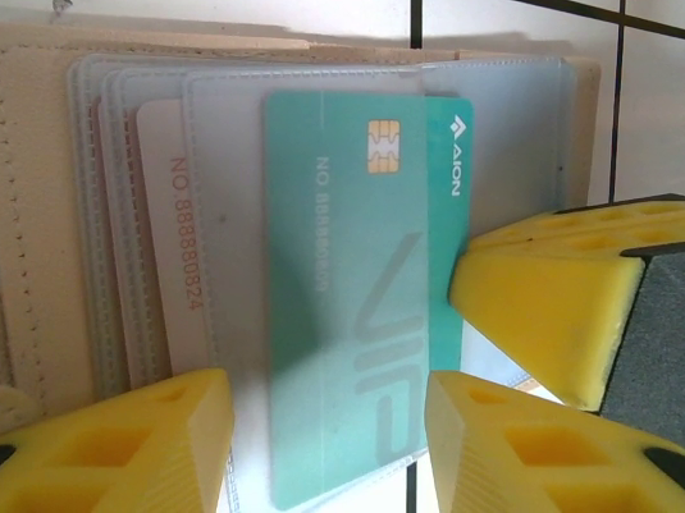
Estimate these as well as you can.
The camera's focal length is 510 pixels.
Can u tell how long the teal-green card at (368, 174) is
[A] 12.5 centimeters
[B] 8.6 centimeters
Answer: B
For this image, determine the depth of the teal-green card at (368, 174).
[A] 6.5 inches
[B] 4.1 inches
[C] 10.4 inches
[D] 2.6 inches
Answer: B
